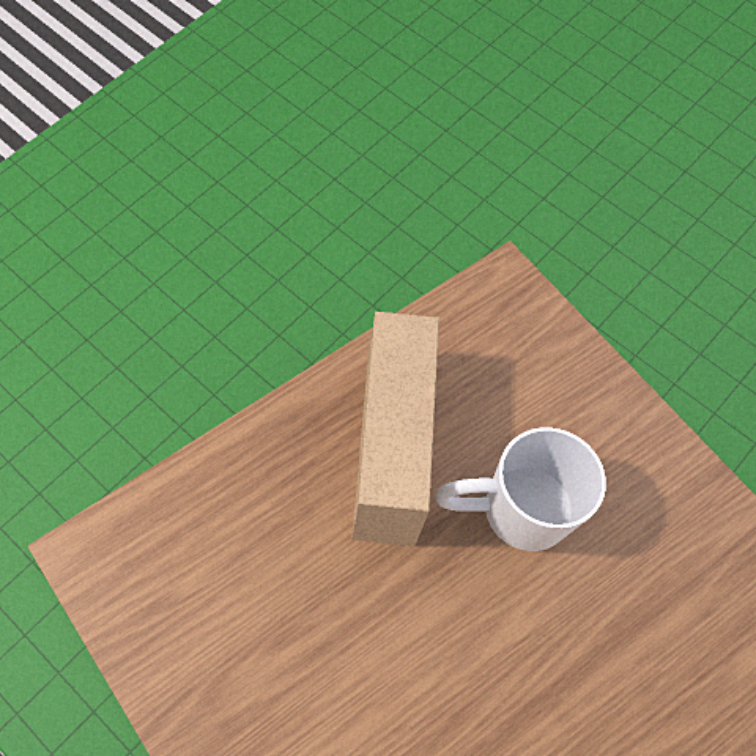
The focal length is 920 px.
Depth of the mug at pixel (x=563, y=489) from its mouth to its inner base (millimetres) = 65
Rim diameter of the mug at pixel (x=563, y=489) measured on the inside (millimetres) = 67
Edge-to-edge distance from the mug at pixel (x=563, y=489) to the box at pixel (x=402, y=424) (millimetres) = 9
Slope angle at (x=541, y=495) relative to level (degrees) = 0
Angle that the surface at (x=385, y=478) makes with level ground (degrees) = 0
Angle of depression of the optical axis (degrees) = 64
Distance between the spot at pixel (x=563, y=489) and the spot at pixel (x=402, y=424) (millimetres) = 150
